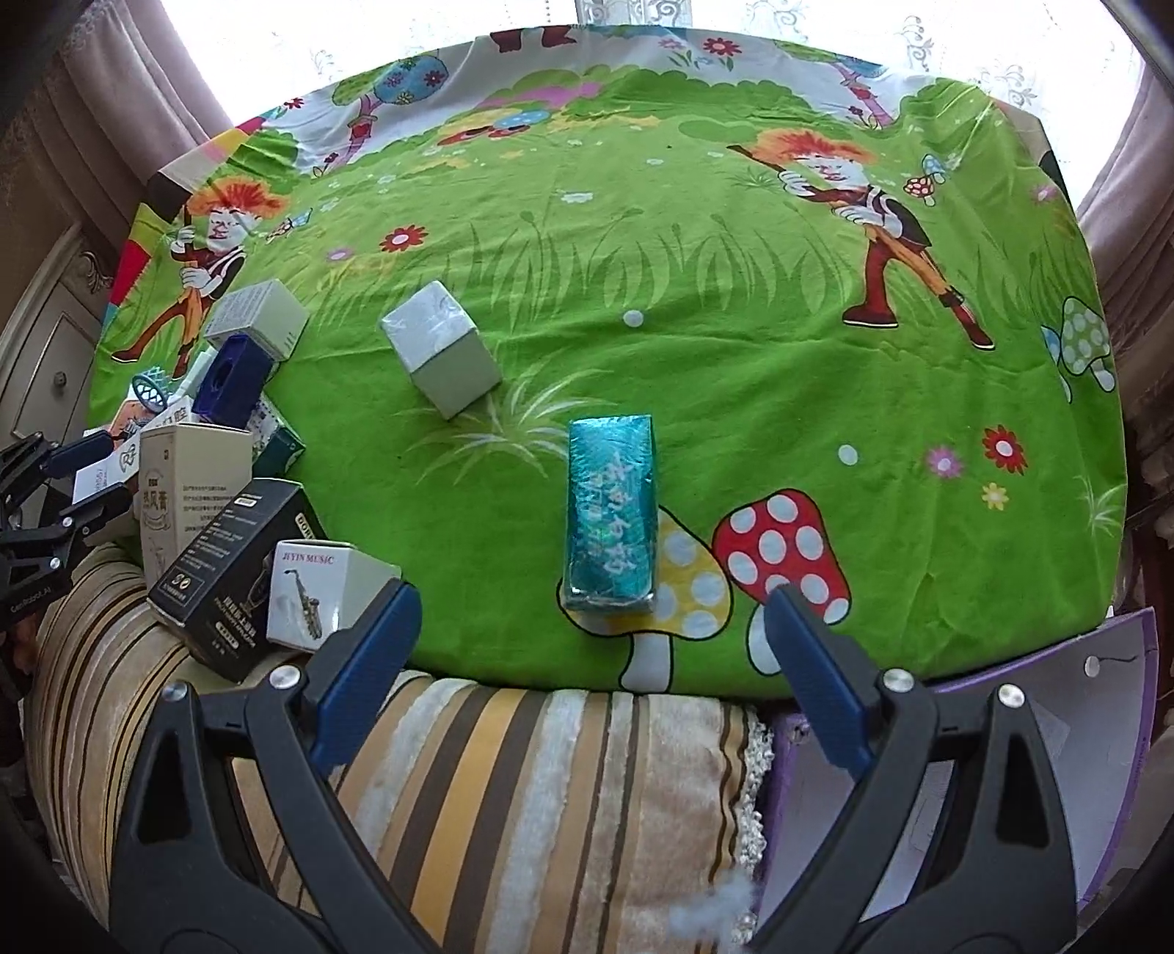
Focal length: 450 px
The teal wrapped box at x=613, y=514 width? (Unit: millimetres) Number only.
31
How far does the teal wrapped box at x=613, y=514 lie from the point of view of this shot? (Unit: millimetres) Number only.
150
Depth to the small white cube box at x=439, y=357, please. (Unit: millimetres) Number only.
170
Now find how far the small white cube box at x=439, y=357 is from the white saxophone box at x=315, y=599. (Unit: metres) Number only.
0.105
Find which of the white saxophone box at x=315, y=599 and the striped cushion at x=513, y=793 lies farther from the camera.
white saxophone box
